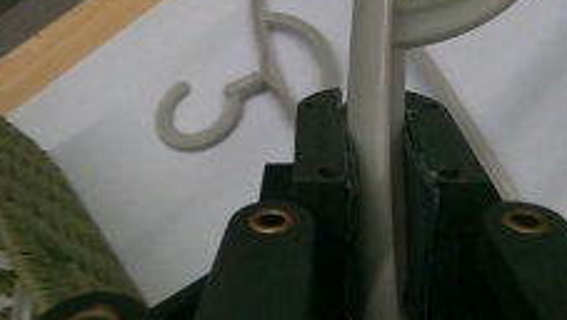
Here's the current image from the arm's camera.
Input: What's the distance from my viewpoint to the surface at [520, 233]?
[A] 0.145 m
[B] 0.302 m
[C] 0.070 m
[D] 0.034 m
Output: C
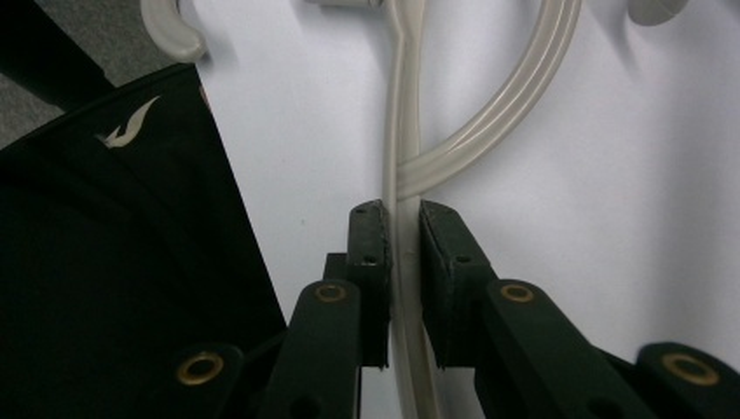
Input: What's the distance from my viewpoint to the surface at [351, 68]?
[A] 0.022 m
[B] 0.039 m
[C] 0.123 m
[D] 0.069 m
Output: C
